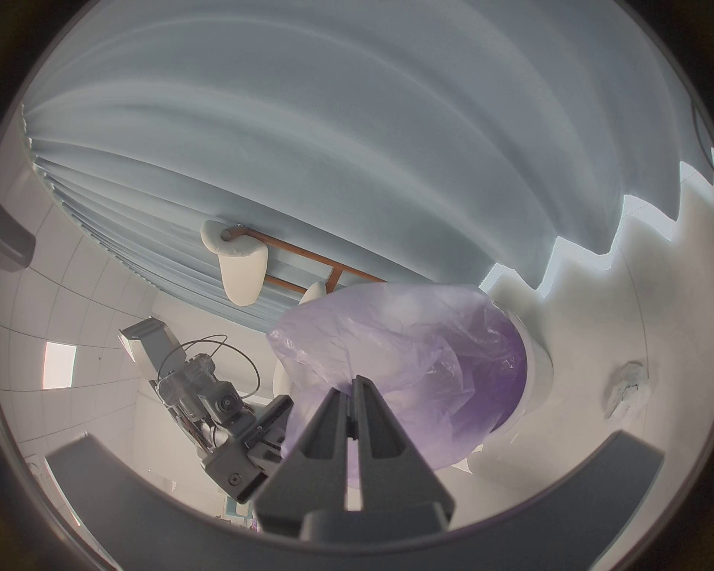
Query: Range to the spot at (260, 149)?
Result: 286 mm
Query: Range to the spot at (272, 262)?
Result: 711 mm
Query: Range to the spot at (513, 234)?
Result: 271 mm
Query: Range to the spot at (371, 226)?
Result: 393 mm
